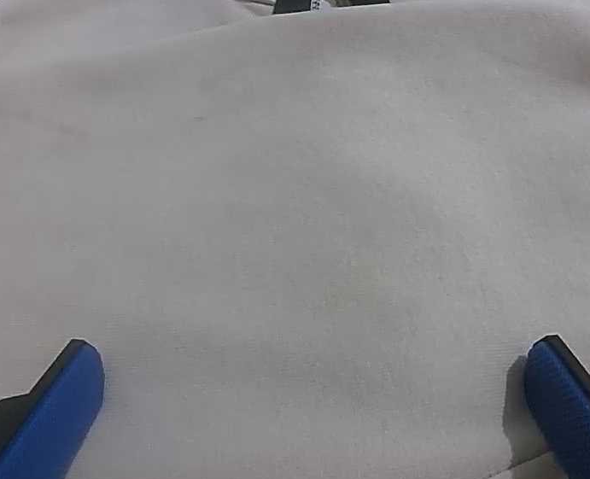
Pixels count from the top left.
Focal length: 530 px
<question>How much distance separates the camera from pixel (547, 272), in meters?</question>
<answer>0.115 m</answer>
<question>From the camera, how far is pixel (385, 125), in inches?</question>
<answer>5.6 in</answer>
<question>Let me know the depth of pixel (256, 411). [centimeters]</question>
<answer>10.1 cm</answer>
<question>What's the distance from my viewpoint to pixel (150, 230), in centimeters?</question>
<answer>13.0 cm</answer>
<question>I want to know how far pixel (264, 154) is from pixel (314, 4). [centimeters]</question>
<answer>8.2 cm</answer>
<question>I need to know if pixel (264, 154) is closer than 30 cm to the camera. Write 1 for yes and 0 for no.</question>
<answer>1</answer>
